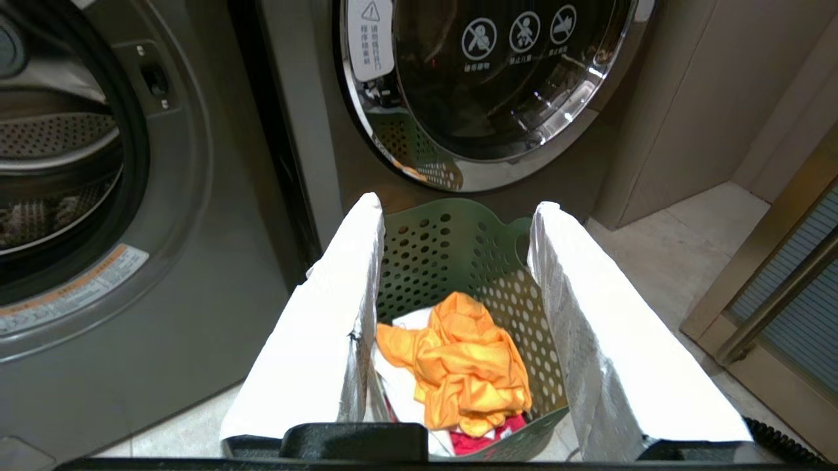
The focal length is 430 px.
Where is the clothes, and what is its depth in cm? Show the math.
Location: (458, 366)
Endpoints: (429, 315), (492, 428)
Size in the image = sqrt((492 - 429)^2 + (428 - 315)^2) = 129 px
True size ≈ 20.8 cm
Depth = focal length * true size / size in the image = 430 * 20.8 / 129 = 69.3 cm
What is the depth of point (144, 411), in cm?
70.1
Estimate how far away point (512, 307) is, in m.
0.703
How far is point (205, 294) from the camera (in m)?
0.628
